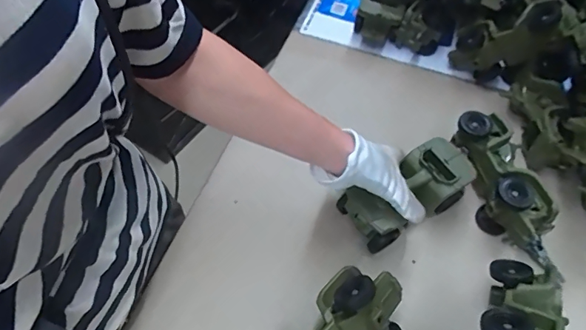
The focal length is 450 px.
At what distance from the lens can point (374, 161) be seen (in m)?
0.49

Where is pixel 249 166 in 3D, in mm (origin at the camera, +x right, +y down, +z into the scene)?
(-60, 2, 622)

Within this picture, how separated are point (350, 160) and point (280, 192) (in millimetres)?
169

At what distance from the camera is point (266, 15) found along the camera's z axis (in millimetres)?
1616

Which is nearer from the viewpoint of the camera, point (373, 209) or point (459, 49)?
point (373, 209)

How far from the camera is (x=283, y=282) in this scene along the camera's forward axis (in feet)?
1.93

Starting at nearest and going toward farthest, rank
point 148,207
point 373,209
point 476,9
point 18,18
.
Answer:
point 18,18 < point 148,207 < point 373,209 < point 476,9

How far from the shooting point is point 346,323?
1.504 ft

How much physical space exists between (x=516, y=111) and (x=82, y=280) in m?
0.66

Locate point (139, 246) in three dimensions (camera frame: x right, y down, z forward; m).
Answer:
(-0.149, 0.079, 0.435)

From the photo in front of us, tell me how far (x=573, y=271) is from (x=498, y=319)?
248 mm

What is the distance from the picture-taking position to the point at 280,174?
2.031ft

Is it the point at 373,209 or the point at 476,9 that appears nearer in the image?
the point at 373,209

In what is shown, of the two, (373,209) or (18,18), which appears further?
(373,209)

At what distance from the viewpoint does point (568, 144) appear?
600 mm

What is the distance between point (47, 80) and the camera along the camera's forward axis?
0.22m

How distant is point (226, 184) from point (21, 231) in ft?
1.20

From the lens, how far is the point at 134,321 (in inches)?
21.17

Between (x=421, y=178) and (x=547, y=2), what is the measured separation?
327 mm

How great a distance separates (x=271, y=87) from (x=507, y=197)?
12.94 inches

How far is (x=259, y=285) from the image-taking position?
586mm

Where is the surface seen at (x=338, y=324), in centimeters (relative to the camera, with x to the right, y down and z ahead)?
(4.6, 16.2, 45.7)

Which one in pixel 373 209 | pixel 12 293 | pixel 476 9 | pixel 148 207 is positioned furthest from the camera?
pixel 476 9
